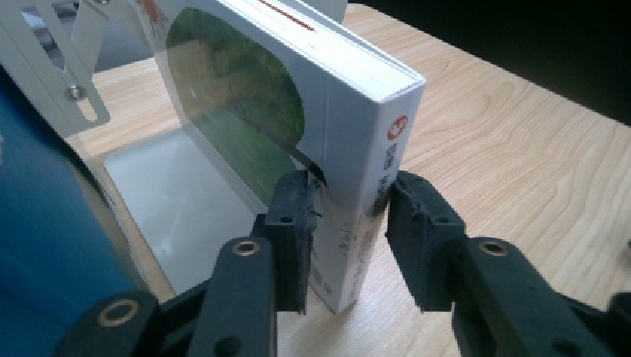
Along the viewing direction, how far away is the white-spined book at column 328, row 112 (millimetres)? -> 78 millimetres
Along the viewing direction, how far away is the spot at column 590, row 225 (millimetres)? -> 214 millimetres
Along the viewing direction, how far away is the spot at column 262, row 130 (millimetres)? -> 120 millimetres
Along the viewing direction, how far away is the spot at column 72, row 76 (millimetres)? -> 189 millimetres
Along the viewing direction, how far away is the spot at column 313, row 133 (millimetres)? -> 87 millimetres
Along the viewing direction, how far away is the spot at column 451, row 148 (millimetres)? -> 258 millimetres
